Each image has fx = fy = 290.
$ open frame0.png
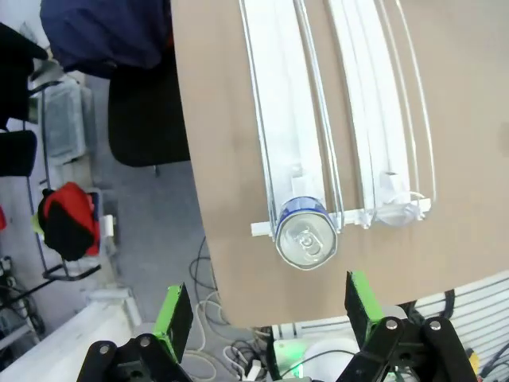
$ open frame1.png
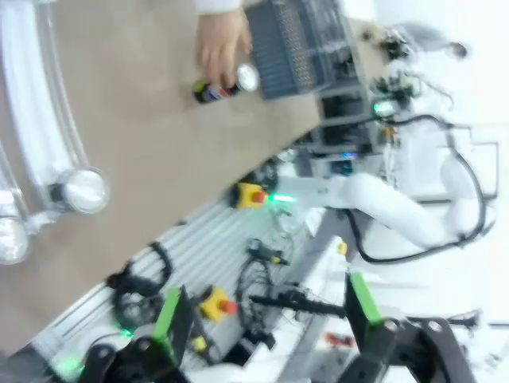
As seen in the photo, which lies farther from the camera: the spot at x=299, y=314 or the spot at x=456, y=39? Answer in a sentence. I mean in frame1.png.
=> Depth comparison of the spot at x=299, y=314 and the spot at x=456, y=39: the farther is the spot at x=456, y=39.
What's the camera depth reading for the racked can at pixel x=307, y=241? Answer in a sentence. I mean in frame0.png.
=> From the look of it, the racked can at pixel x=307, y=241 is 0.23 m from the camera.
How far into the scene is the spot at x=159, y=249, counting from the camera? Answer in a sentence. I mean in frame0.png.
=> The image puts the spot at x=159, y=249 at a depth of 1.39 m.
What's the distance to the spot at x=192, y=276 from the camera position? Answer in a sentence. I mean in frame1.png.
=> The distance between the lens and the spot at x=192, y=276 is 0.78 m.
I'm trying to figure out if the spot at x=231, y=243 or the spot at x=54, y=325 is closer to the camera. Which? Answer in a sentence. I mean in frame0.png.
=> Of the spot at x=231, y=243 and the spot at x=54, y=325, nearest the camera position is the spot at x=231, y=243.
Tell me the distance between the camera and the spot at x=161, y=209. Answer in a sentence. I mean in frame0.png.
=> The spot at x=161, y=209 has a depth from the camera of 1.36 m.
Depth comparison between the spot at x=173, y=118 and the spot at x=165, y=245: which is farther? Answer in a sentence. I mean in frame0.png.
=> Depth comparison of the spot at x=173, y=118 and the spot at x=165, y=245: the farther is the spot at x=165, y=245.
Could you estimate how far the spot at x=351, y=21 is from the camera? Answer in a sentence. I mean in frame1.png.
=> The depth at the spot at x=351, y=21 is 2.06 m.
